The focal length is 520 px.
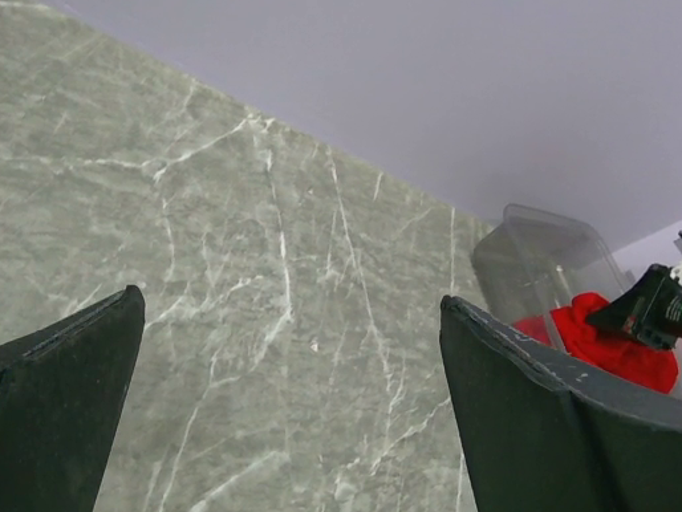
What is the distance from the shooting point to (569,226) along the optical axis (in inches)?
32.94

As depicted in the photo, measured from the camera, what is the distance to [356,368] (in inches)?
21.03

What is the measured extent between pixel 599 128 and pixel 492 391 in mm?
700

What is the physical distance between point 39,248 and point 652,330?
26.72 inches

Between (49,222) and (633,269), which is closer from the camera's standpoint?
(49,222)

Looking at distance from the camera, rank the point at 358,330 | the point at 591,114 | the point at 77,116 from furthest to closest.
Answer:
the point at 591,114, the point at 358,330, the point at 77,116

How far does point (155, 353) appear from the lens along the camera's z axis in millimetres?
404

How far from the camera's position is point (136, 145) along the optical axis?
1.581ft

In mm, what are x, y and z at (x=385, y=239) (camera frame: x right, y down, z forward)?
(56, -21, 664)

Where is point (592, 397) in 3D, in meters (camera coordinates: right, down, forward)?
(0.038, 0.021, 0.081)

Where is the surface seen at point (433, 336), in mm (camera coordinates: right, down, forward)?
(111, 97, 637)

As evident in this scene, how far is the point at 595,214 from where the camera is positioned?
871 mm

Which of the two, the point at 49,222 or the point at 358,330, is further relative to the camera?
the point at 358,330

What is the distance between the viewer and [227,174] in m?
0.541

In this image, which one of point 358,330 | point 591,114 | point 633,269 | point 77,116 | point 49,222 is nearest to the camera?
point 49,222

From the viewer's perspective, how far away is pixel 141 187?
465 millimetres

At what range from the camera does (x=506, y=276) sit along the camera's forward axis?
0.729 meters

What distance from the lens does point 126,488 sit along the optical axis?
0.347 m

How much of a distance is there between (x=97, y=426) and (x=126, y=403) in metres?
0.283

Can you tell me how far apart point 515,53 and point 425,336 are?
340mm

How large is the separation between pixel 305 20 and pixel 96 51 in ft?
0.711

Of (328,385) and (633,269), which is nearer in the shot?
(328,385)

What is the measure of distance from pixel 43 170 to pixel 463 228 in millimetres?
584
